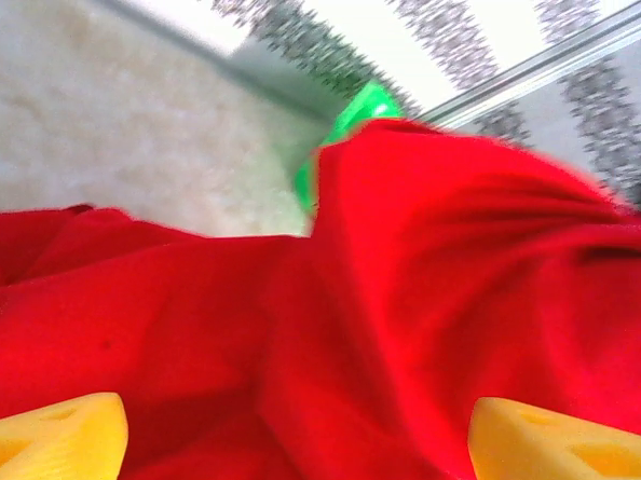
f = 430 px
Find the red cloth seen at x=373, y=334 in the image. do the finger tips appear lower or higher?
lower
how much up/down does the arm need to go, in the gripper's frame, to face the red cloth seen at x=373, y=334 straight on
up 0.3 cm
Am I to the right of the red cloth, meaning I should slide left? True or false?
false
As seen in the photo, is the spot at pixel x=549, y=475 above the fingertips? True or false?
false
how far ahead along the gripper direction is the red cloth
2.6 cm
